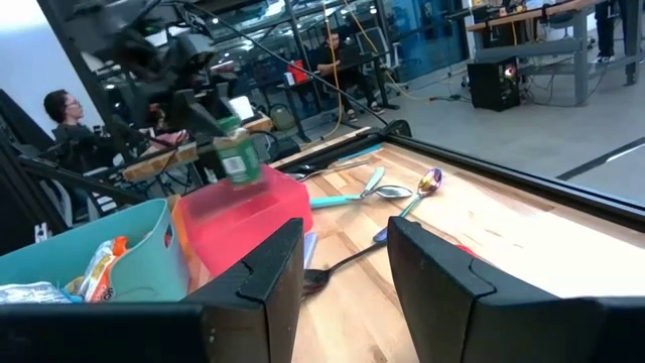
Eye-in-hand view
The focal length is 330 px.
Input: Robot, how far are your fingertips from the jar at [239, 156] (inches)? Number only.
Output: 15.7
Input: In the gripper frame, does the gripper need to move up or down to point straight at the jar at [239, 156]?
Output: down
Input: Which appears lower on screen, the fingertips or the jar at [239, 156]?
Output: the fingertips
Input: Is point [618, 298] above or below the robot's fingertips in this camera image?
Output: below
